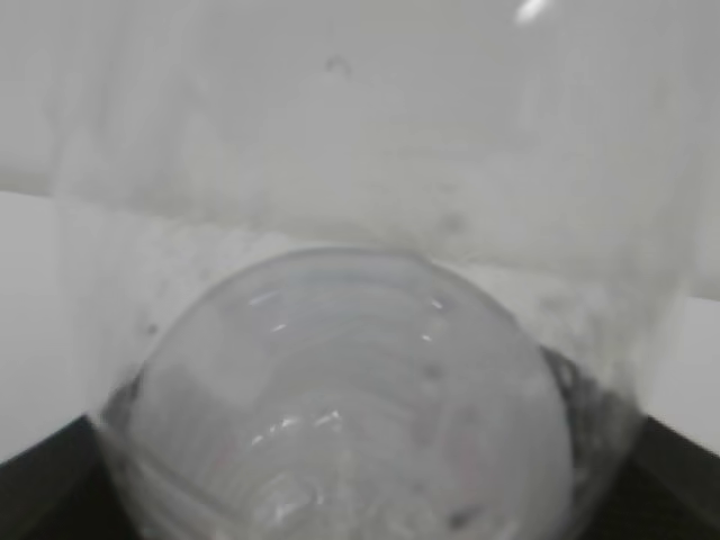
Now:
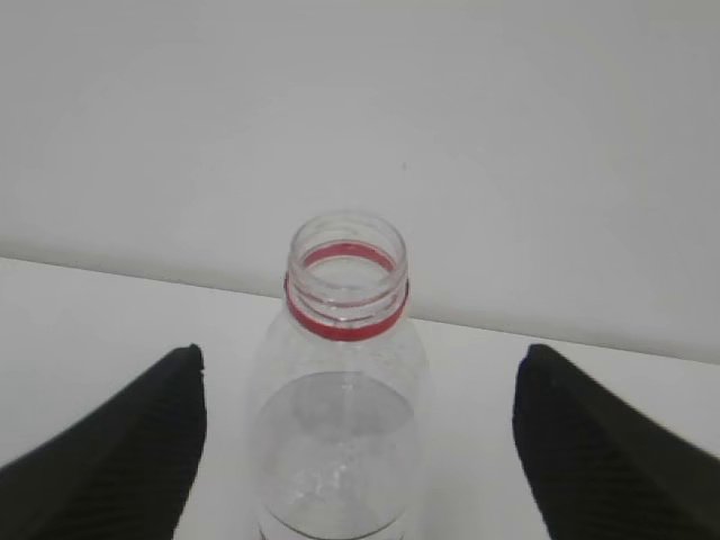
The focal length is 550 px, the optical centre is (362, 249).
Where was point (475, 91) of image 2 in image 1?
out of view
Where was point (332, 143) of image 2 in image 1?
out of view
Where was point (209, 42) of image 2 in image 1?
out of view
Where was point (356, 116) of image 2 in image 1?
out of view
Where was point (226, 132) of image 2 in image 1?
out of view
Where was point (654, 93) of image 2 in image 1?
out of view
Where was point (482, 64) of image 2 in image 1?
out of view
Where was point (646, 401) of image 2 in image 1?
out of view
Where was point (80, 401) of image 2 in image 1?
out of view
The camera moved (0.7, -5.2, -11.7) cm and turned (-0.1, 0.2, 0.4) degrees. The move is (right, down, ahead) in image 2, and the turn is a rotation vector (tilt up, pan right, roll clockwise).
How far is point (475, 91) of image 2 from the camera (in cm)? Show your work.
Match in image 1: out of view, so can't triangulate
Estimated depth ~ 30.5 cm
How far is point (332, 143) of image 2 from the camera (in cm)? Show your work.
Match in image 1: out of view, so can't triangulate
Estimated depth ~ 34.2 cm
